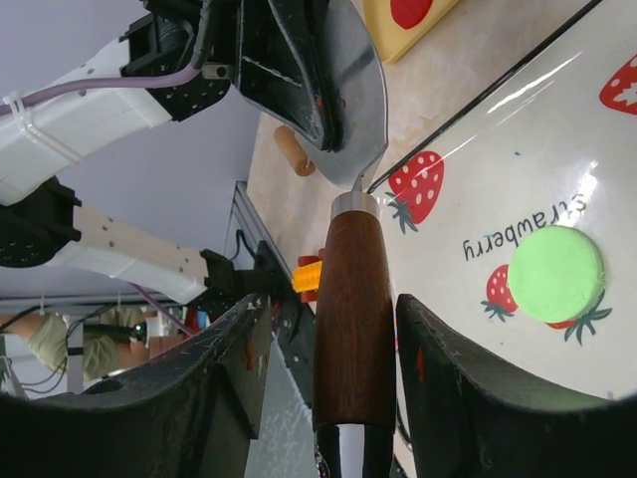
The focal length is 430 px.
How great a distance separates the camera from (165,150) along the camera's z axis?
844mm

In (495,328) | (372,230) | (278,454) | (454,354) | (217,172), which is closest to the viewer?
(454,354)

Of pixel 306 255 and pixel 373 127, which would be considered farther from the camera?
pixel 306 255

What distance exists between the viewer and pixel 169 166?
0.864 m

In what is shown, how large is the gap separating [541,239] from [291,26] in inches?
8.09

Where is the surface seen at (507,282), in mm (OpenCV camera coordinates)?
(139, 32, 309)

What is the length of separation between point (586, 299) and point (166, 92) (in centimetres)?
33.1

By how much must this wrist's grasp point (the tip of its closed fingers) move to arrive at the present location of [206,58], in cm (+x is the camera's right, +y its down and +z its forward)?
(-7.0, -12.8, 10.8)

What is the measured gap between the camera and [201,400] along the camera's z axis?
77 mm

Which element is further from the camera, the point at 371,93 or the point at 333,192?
the point at 333,192

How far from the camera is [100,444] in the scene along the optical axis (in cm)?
5.1

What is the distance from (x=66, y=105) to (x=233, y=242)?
61.5 cm

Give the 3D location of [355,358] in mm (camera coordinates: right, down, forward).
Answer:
(10, 32, 115)

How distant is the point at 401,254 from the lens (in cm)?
42.3

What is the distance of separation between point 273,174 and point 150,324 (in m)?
1.104

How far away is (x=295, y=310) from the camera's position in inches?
25.31

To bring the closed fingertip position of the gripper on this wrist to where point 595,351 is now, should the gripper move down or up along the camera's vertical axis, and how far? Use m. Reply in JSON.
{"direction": "down", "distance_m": 0.046}

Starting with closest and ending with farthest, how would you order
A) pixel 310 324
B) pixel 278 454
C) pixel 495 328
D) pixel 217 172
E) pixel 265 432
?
pixel 495 328, pixel 310 324, pixel 278 454, pixel 265 432, pixel 217 172

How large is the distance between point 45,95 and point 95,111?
42mm

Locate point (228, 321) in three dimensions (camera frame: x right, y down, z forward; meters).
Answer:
(-0.023, 0.022, 0.114)

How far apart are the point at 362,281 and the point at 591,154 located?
205 mm

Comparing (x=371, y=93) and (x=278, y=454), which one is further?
(x=278, y=454)

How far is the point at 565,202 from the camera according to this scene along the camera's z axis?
0.267 meters

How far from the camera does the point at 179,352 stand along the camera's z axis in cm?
9.5

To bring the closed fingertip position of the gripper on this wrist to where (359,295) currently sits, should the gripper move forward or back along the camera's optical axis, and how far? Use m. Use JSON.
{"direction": "back", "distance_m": 0.019}

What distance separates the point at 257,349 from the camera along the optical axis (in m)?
0.125

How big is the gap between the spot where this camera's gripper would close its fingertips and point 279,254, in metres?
0.575
